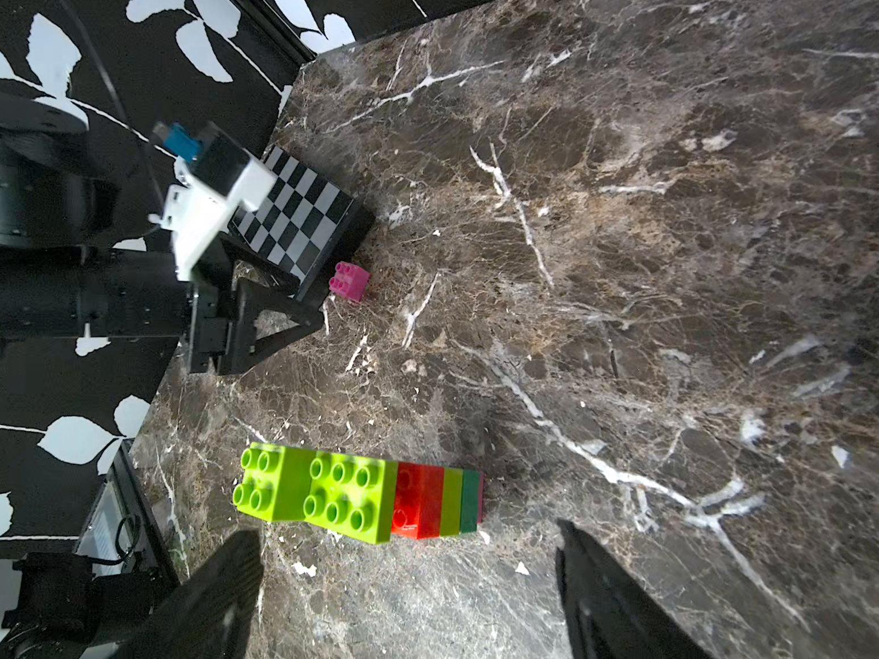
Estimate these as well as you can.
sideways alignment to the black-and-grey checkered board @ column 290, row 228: 149 millimetres to the left
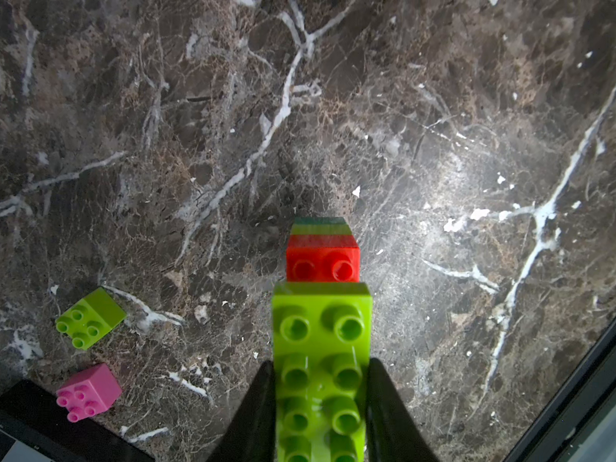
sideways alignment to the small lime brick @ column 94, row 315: 171 millimetres to the left
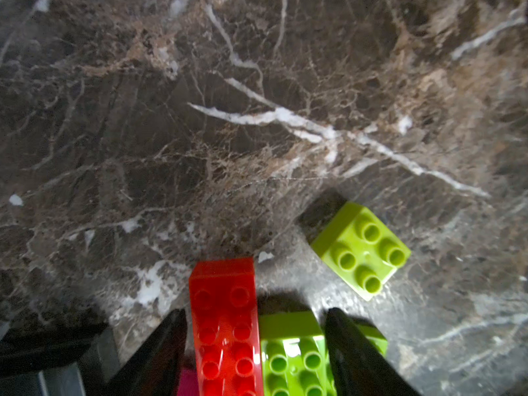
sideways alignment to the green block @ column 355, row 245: 49 millimetres to the right
